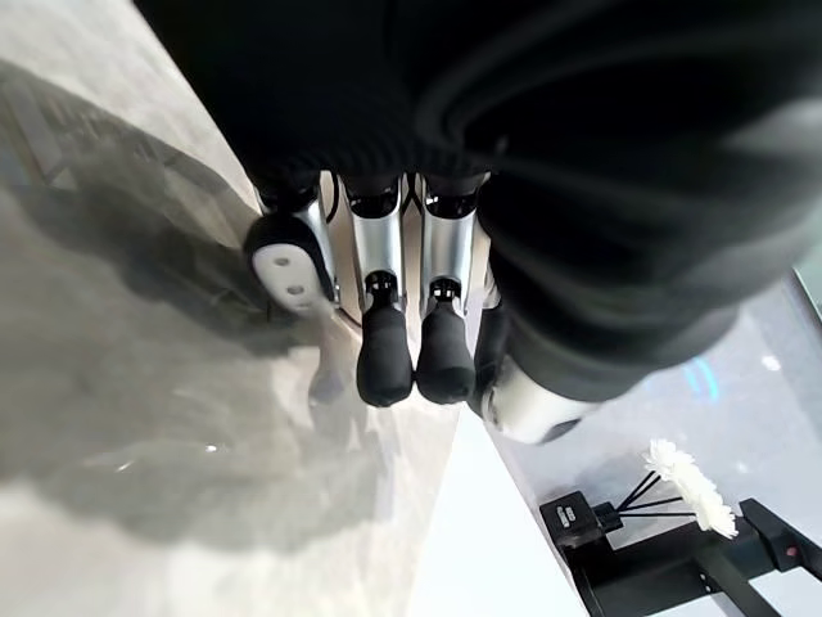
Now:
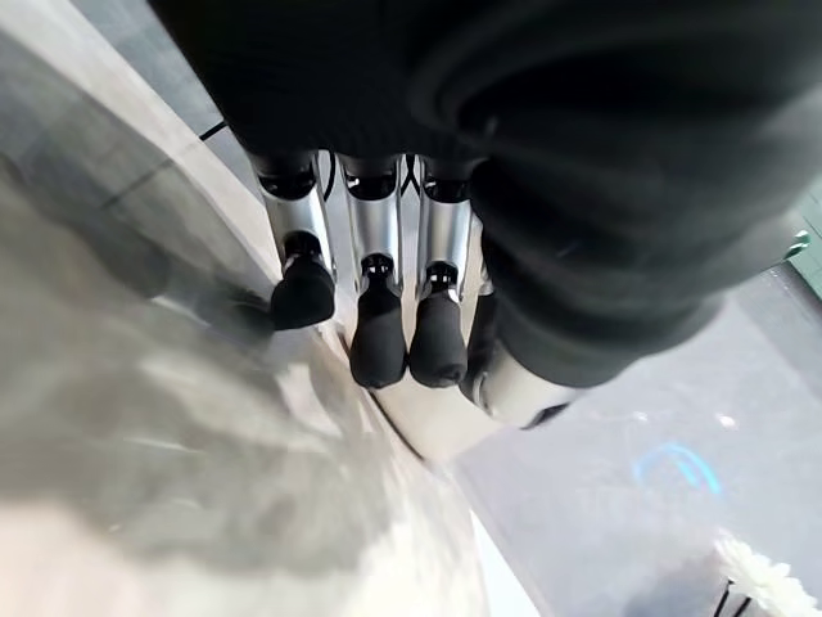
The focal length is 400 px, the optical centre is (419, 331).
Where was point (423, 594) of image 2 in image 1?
hidden
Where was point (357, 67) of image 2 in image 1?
on the gripper
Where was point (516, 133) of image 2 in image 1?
on the gripper
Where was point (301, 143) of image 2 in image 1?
on the gripper
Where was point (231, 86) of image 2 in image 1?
on the gripper
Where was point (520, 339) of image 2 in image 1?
on the gripper
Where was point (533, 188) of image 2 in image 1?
on the gripper
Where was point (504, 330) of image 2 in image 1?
on the gripper
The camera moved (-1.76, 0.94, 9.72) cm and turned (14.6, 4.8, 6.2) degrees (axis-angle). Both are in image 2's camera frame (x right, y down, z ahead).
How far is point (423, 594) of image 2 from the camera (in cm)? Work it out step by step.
Match in image 1: hidden, so can't triangulate
Depth ≈ 12.4 cm
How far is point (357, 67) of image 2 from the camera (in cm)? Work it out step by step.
Match in image 1: it moves with the camera, so can't triangulate
Depth ≈ 6.4 cm
